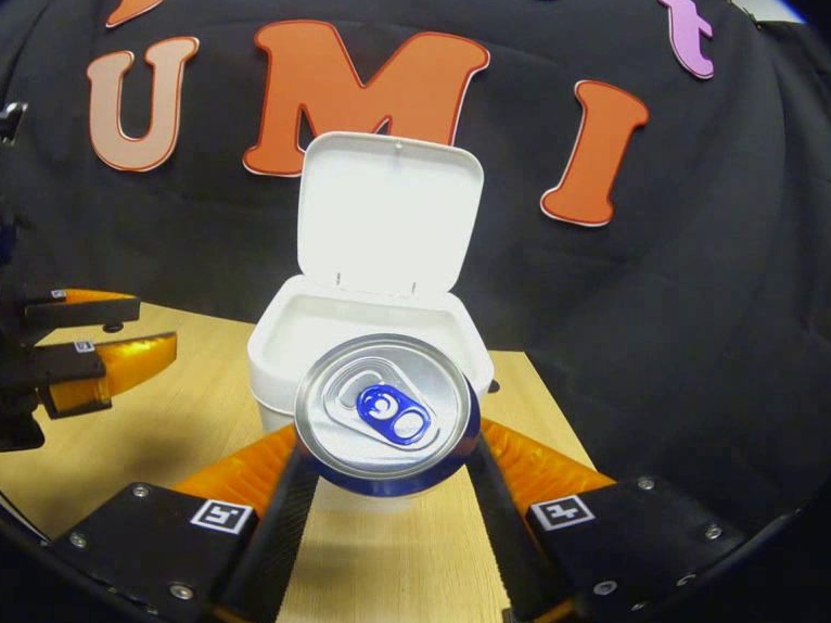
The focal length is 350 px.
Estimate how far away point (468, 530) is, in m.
0.298
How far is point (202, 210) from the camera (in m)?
0.534
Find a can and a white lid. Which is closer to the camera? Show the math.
Can: pixel (386, 418), depth ≈ 10.8 cm
White lid: pixel (391, 187), depth ≈ 34.0 cm
Compare the depths: 10.8 < 34.0
Closer: can
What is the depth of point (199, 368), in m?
0.507
